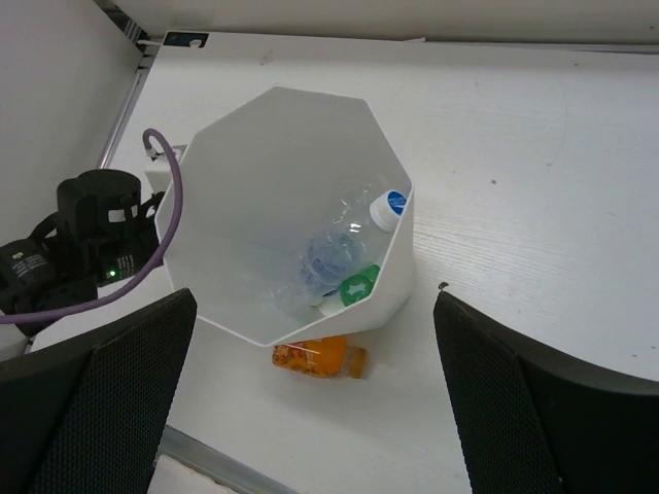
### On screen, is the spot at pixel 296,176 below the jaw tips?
no

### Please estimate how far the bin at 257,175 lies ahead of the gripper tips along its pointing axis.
24.6 cm

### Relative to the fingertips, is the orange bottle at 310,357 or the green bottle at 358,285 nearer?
the green bottle

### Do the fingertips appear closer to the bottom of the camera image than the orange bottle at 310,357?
no

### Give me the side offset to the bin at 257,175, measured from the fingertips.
7.0 cm left

